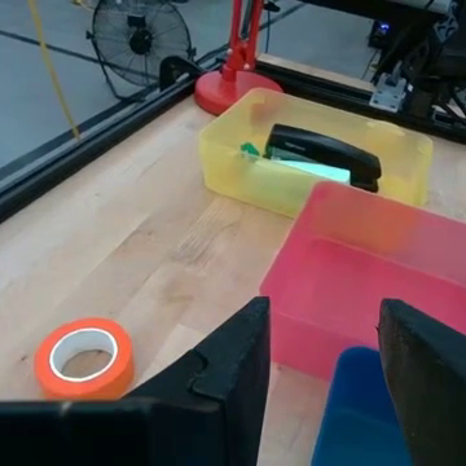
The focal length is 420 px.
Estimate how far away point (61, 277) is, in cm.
36.1
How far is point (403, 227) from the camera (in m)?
0.423
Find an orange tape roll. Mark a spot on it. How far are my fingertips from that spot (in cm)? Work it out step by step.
Where the fingertips would meet: at (321, 310), depth ≈ 11.0 cm
Orange tape roll: at (91, 334), depth ≈ 30.4 cm
Ahead = object depth - fingertip depth = 30.4 - 11.0 = 19.4 cm
Right of the fingertips ≈ -15.0 cm
Down from the fingertips ≈ 5.2 cm
Total distance = sqrt(ahead^2 + right^2 + down^2) = sqrt(19.4^2 + (-15.0)^2 + 5.2^2) = 25.1 cm
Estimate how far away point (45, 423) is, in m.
0.036
